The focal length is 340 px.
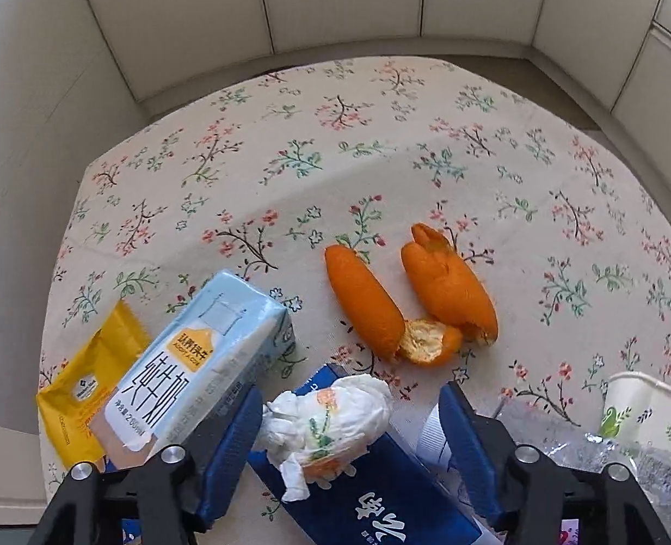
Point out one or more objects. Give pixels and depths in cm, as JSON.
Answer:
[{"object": "dark blue carton", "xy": [380, 522], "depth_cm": 10.8}, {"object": "light blue milk carton", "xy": [206, 363], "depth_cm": 14.5}, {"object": "yellow packet", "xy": [86, 386], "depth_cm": 17.4}, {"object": "crumpled white tissue", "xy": [331, 424], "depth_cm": 10.7}]

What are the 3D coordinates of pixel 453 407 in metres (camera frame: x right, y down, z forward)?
(0.037, 0.042, 0.094)

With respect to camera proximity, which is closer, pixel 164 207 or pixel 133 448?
pixel 133 448

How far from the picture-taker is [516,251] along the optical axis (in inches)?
8.14

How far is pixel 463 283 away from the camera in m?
0.17

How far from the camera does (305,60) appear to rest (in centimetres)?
79.8

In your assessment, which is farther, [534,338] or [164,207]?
[164,207]

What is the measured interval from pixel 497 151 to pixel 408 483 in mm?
259

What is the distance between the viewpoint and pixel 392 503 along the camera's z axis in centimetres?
11.1

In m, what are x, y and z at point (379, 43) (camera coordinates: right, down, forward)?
(0.113, -0.654, 0.785)

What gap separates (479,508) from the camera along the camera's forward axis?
6.1cm

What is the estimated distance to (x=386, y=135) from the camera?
0.852ft

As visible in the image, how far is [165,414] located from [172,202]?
180 mm

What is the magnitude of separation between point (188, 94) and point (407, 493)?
1.01 m

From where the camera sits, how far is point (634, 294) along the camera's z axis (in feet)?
0.60

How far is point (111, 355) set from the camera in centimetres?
18.2

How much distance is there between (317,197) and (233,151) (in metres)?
0.10

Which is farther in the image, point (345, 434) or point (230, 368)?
point (230, 368)
